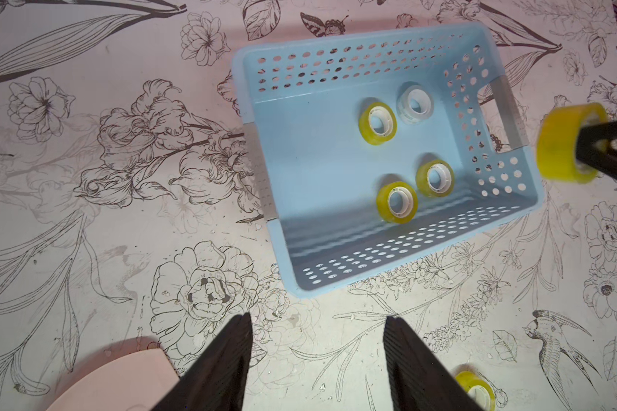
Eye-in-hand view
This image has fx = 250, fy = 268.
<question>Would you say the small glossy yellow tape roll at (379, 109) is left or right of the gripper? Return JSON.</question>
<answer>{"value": "right"}</answer>
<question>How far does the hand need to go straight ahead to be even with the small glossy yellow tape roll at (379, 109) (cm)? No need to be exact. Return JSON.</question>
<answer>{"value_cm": 26}</answer>
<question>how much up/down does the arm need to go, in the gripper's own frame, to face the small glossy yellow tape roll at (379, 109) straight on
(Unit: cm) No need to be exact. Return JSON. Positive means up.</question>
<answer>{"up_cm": 3}</answer>
